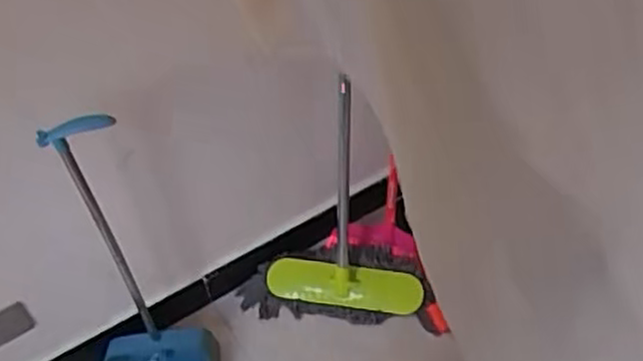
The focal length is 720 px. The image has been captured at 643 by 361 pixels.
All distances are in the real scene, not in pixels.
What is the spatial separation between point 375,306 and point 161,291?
1.432ft

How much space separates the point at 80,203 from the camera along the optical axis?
1.18 meters

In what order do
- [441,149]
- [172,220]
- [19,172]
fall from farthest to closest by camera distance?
[172,220]
[19,172]
[441,149]

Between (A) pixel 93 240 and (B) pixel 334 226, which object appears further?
(B) pixel 334 226

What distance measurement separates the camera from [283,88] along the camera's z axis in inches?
50.65

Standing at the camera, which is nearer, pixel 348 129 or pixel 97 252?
pixel 97 252

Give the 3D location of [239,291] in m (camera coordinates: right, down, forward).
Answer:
(-0.174, 0.238, 1.568)

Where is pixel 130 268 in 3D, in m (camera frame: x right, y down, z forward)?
(-0.342, 0.159, 1.329)

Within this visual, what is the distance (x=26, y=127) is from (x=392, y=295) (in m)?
0.79

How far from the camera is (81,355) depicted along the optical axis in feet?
4.71

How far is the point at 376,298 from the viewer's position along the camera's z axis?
1522mm

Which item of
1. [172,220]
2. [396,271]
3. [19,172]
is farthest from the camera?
[396,271]

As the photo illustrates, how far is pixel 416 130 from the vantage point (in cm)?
100.3

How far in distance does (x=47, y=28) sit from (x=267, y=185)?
25.49 inches

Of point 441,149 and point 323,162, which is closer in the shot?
point 441,149

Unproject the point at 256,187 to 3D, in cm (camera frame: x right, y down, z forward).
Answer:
(-13.0, 1.5, 147.3)

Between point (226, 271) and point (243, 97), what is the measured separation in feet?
1.47

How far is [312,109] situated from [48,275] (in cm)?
54.2

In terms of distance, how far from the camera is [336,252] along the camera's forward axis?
5.271 feet

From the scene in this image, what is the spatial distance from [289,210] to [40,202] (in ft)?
1.76

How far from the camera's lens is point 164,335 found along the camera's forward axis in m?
1.47

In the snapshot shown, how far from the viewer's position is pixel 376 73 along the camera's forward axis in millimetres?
1103

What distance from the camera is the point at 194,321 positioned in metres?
1.56
